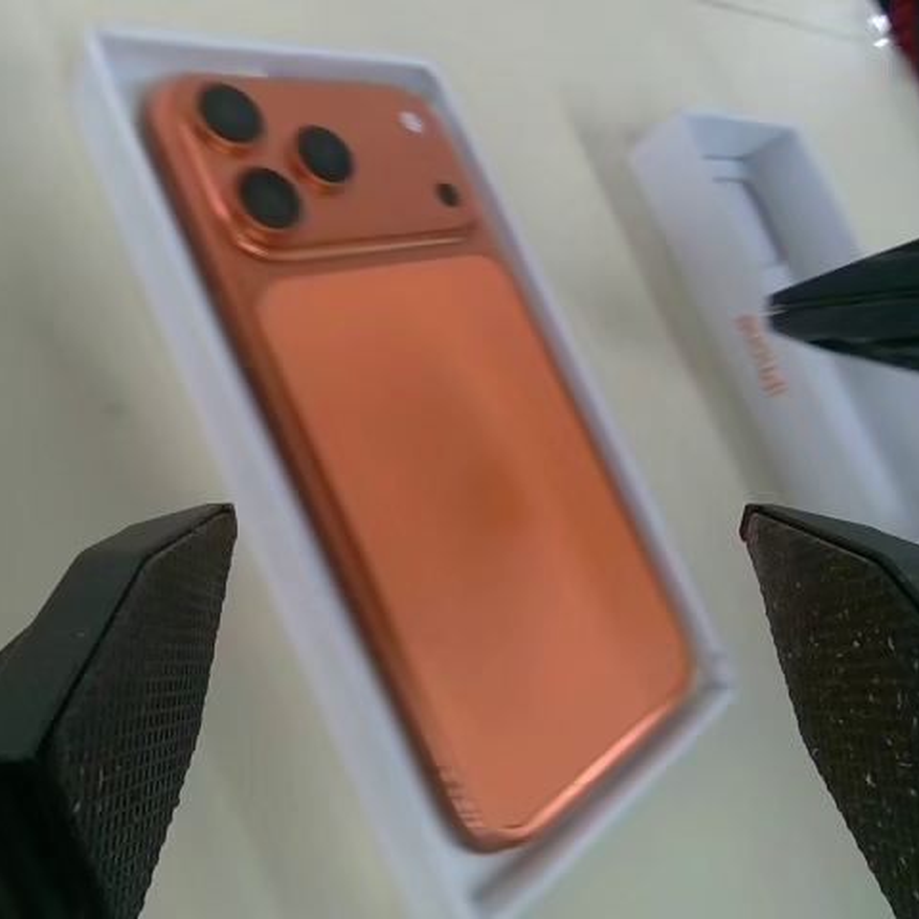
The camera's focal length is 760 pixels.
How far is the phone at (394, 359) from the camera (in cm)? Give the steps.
Physical size ≈ 15.8 cm
Edge pixels: (262, 76), (593, 784)
Size in pixels = √((593 - 262)² + (784 - 76)²) = 782 px
Distance = focal length · physical size / size in pixels = 760 · 15.8 / 782 = 15.4 cm
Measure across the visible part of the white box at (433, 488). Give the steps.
Physical size ≈ 18.2 cm
Edge pixels: (236, 42), (590, 841)
Size in pixels = √((590 - 236)² + (841 - 42)²) = 874 px
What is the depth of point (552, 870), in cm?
13.4
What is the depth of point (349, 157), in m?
0.163
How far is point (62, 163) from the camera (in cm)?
15.8
